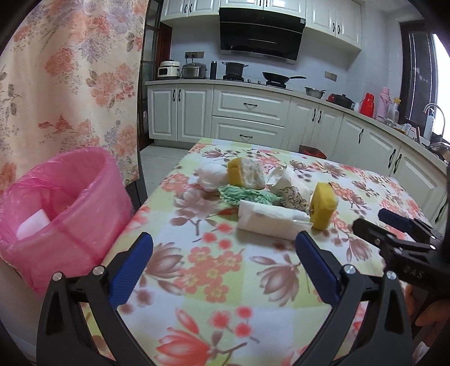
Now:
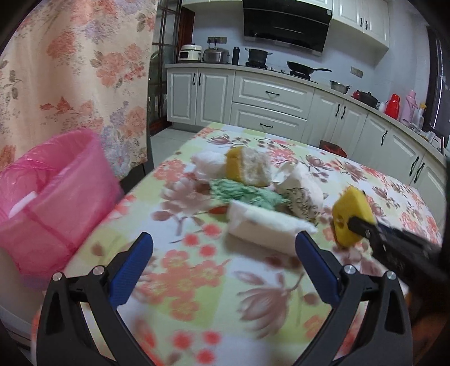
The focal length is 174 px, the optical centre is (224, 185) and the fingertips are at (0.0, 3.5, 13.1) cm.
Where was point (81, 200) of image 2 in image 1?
[105, 213]
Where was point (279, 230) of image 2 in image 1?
[281, 218]
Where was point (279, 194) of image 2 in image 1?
[274, 193]
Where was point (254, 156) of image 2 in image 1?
[251, 165]
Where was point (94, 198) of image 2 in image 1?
[114, 212]
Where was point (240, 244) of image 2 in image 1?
[249, 236]
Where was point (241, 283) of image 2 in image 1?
[257, 265]
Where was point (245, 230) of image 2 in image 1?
[254, 223]
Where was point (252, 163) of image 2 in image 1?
[250, 171]
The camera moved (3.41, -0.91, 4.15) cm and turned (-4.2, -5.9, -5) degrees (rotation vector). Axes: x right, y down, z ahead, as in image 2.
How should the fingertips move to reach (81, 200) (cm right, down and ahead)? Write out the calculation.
Same point in image 1: (105, 213)
Lens distortion: too large to triangulate
Depth ≈ 14.2 cm
Right of the camera ≈ -15.6 cm
Down from the camera ≈ 1.6 cm
Offset = (right, down, depth) − fingertips = (-15.6, 1.6, 14.2) − (0.0, 3.5, 13.1) = (-15.6, -1.9, 1.1) cm
Between the fingers? no
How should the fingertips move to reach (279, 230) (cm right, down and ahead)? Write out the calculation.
Same point in image 1: (281, 218)
Lens distortion: small
Without the rotation = (281, 218) rotated by (4.2, 5.9, 5) degrees = (298, 212)
Parallax in x = 298 − 279 = 19 px
Pixels from centre = 298 − 224 = 74 px
Depth = (focal length × move right − pixels from centre × move ahead) ÷ parallax = (174 × 3.41 − 74 × 4.15) ÷ 19 = (593.34 − 307.1) ÷ 19 = 286.24 ÷ 19 = 15.1 cm
Right of the camera ≈ 5.2 cm
Down from the camera ≈ 4.1 cm
Offset = (right, down, depth) − fingertips = (5.2, 4.1, 15.1) − (0.0, 3.5, 13.1) = (5.2, 0.6, 2.0) cm
Between the fingers? no
